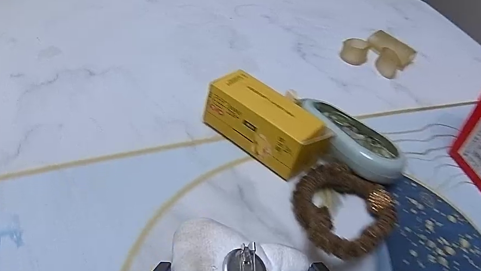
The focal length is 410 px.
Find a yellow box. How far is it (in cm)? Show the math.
Pixel: (277, 132)
Edge pixels: (210, 84), (316, 159)
Apparent span = sqrt((316 - 210)**2 + (159 - 84)**2) = 130 px
True span ~ 8.1 cm
Depth = focal length * true span / apparent span = 410 * 8.1 / 130 = 25.5 cm
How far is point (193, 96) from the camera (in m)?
0.29
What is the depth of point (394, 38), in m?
0.40
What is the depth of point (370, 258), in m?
0.22
